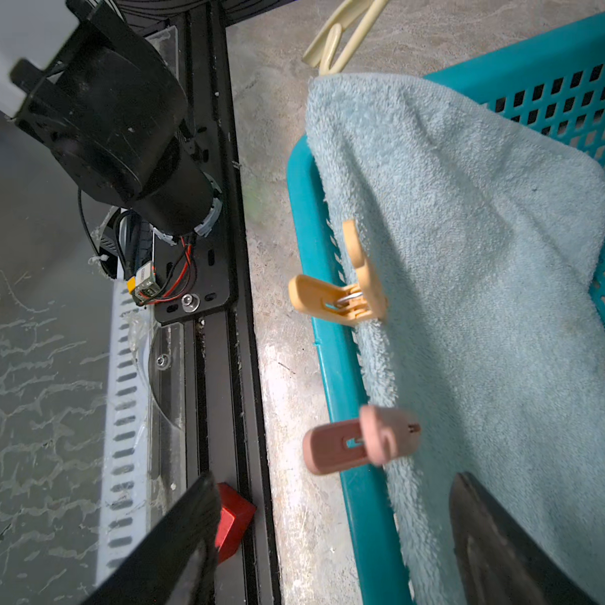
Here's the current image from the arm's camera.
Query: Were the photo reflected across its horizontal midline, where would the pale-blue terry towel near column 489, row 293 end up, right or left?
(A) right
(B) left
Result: (A)
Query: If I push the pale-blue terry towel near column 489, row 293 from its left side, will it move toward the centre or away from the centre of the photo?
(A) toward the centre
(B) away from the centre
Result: (B)
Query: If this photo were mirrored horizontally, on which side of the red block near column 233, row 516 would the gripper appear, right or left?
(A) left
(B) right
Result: (A)
